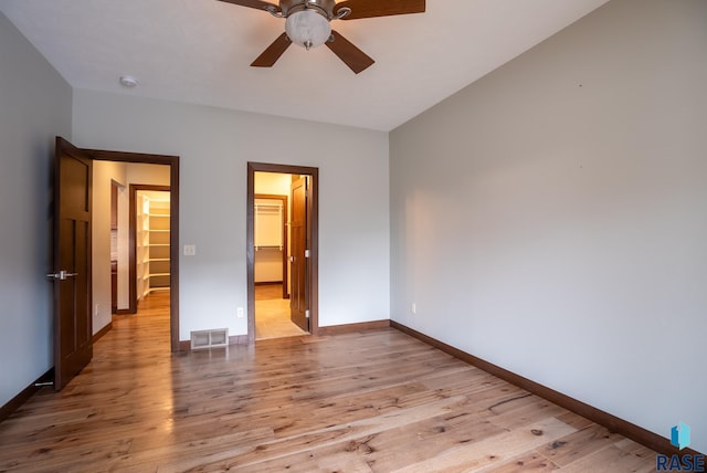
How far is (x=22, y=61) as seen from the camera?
2.44 m

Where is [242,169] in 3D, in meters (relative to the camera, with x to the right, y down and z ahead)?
(-1.35, -0.81, 3.91)

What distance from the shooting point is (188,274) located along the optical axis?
3.68 metres

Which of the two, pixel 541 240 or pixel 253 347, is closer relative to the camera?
pixel 541 240

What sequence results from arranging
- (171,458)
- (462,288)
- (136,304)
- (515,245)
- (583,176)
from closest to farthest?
1. (171,458)
2. (583,176)
3. (515,245)
4. (462,288)
5. (136,304)

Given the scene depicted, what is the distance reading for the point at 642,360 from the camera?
1984 mm

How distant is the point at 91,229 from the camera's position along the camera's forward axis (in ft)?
11.0

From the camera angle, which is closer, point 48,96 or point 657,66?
point 657,66

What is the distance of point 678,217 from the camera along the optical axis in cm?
183

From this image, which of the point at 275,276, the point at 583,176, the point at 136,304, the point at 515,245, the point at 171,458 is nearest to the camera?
the point at 171,458

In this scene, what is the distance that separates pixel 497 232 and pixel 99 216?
4661 millimetres

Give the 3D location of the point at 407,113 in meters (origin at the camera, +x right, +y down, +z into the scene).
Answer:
(0.66, -1.52, 4.00)

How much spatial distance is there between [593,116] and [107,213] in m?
5.40

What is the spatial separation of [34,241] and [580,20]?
4.51m

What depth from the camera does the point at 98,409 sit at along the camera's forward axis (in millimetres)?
2379

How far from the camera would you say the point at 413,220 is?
13.7 ft

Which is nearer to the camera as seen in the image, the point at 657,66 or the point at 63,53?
the point at 657,66

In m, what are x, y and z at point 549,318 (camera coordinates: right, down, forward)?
(1.54, 0.65, 2.53)

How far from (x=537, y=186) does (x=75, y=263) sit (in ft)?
13.7

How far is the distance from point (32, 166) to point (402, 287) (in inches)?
155

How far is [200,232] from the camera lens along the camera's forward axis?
3744 millimetres

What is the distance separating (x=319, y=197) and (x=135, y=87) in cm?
227

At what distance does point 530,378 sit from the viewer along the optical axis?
8.78 feet
